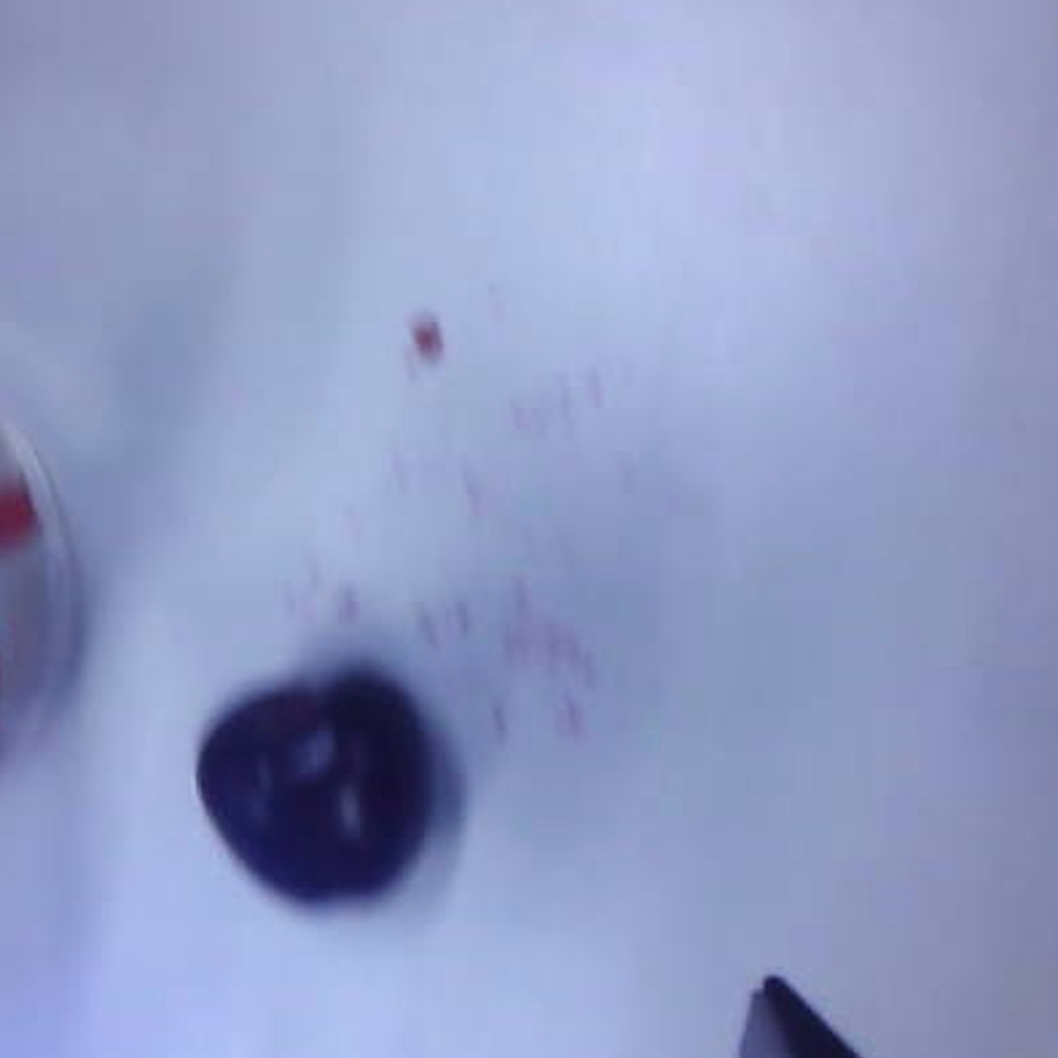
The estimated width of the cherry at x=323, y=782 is 2.9 centimetres.
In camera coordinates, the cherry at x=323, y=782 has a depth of 14.5 centimetres.
